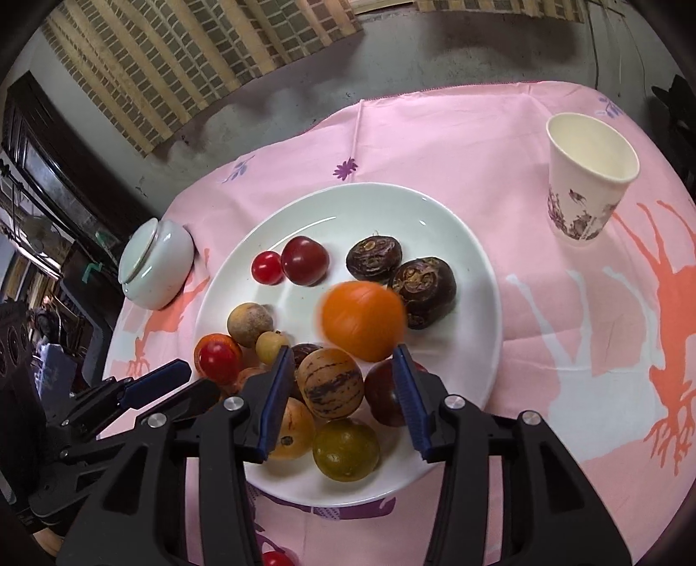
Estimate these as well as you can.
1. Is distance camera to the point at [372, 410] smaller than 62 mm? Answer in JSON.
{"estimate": false}
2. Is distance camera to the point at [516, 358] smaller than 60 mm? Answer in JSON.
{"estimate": false}
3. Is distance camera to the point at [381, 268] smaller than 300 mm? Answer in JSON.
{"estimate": true}
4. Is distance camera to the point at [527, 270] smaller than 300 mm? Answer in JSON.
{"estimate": true}
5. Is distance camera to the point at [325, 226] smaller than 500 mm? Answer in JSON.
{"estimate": true}
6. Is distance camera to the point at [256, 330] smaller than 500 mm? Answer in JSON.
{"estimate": true}
